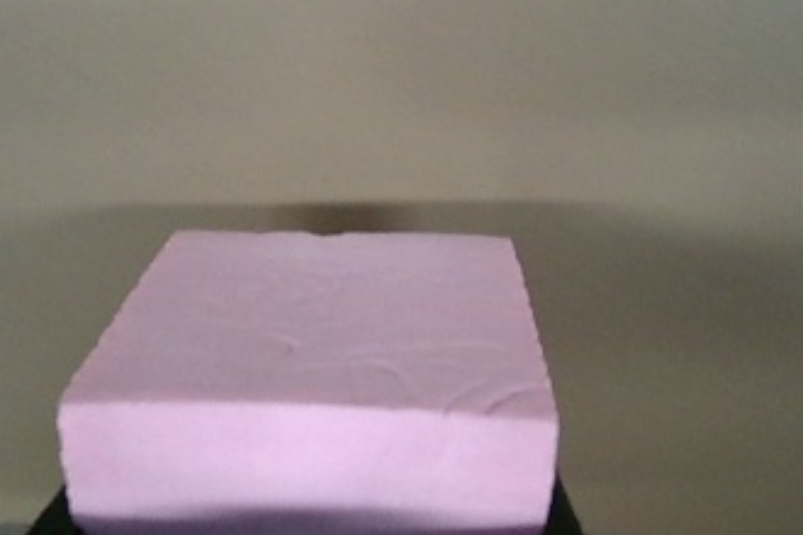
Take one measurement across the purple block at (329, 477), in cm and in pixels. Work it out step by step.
Actual size ≈ 6.0 cm
Edge pixels: (66, 477), (551, 477)
Size in the image = 551 - 66 = 485 px
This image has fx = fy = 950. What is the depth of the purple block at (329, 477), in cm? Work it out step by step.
Depth = focal length * actual size / size in the image = 950 * 6.0 / 485 = 11.8 cm
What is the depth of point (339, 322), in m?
0.136
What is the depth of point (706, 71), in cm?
20.2
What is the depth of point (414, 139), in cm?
20.5
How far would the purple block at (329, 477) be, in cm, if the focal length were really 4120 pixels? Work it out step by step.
Depth = focal length * actual size / size in the image = 4120 * 6.0 / 485 = 51.0 cm
